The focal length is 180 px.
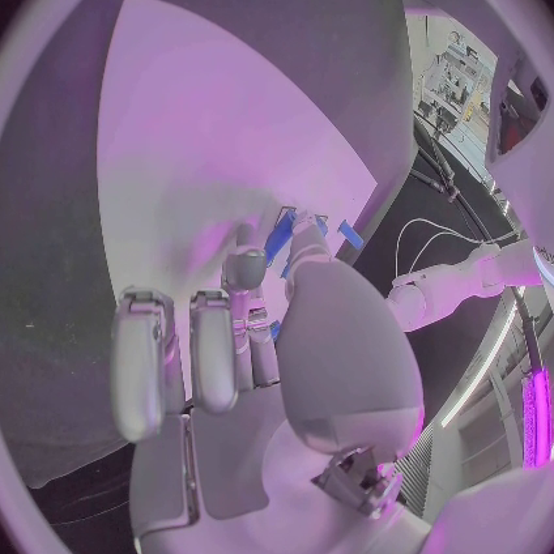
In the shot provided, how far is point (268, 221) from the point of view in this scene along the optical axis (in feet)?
0.491

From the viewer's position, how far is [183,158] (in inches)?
2.91

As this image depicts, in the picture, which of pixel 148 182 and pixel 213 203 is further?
pixel 213 203

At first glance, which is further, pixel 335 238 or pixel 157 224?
pixel 335 238

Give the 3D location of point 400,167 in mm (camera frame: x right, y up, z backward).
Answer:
(344, 248, -388)

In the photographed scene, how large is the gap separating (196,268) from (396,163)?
0.465 meters

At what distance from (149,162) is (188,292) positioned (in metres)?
0.086

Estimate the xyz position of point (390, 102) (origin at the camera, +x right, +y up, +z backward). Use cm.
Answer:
(15.4, 19.5, -16.9)

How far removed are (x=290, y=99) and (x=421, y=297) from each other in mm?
422

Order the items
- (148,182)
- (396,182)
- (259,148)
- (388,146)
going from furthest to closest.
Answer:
(396,182) > (388,146) > (259,148) > (148,182)

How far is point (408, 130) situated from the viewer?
0.272 meters

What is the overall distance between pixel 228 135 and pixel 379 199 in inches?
17.19

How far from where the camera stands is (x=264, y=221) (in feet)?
0.480

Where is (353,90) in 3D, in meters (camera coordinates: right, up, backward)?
(0.070, 0.139, -0.121)

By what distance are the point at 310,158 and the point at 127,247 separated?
14.4 cm

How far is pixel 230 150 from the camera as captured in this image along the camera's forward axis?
8.9 centimetres

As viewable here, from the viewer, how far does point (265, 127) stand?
0.095 meters

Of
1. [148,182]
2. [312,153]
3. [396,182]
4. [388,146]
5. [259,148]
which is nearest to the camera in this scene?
[148,182]

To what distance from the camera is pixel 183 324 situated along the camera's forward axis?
0.483 feet

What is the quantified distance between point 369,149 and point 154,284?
27.6 cm

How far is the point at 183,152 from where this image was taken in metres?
0.072

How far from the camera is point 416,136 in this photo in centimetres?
46.3
